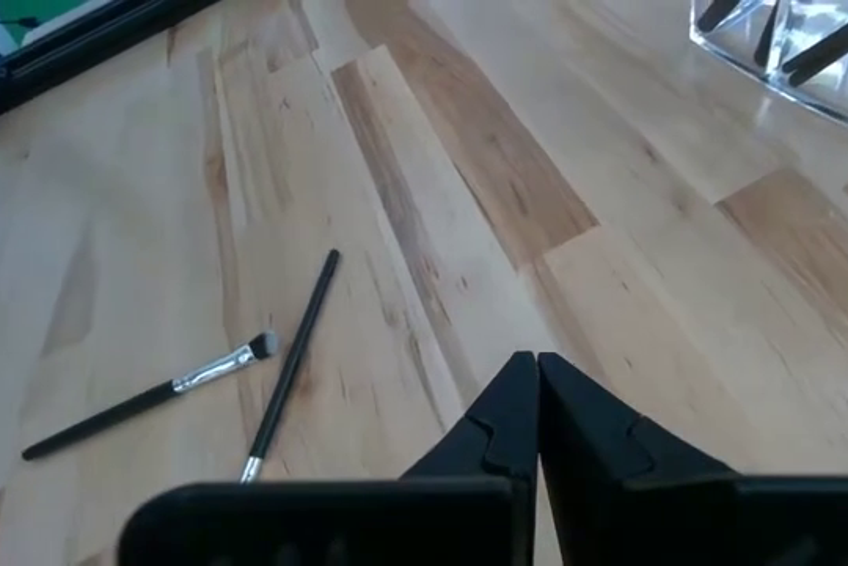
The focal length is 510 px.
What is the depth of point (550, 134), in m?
0.268
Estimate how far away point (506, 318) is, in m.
0.217
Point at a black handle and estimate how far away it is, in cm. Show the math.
Location: (159, 393)
Edge pixels: (23, 458), (171, 388)
Size in pixels = sqrt((171 - 23)^2 + (458 - 388)^2) = 164 px
Physical size ≈ 8.1 cm
Distance = focal length * physical size / size in pixels = 510 * 8.1 / 164 = 25.2 cm
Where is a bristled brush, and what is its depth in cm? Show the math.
Location: (259, 348)
Edge pixels: (28, 460), (276, 339)
Size in pixels = sqrt((276 - 28)^2 + (460 - 339)^2) = 276 px
Physical size ≈ 13.6 cm
Distance = focal length * physical size / size in pixels = 510 * 13.6 / 276 = 25.1 cm
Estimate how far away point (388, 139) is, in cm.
30.3
